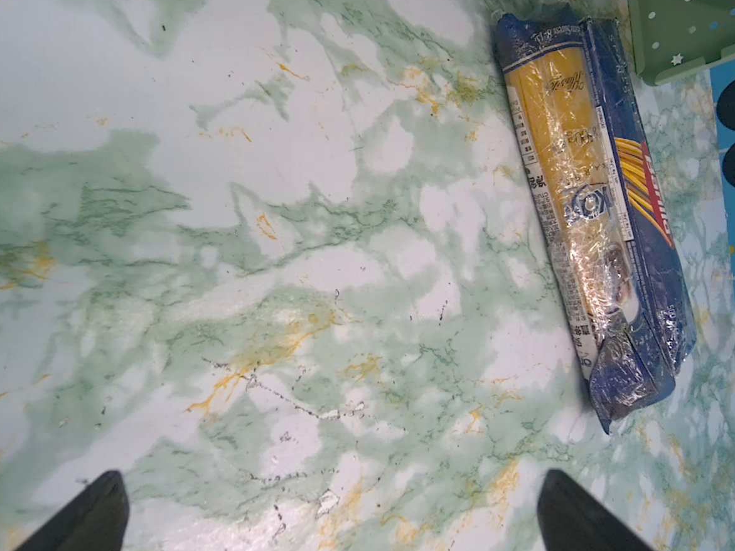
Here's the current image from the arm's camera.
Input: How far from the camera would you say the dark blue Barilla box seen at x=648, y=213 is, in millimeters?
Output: about 317mm
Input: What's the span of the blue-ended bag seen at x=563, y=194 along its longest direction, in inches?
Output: about 10.3in
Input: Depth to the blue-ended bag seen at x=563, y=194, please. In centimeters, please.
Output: about 29.0cm
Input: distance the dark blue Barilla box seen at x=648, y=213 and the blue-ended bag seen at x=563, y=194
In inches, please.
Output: about 3.3in
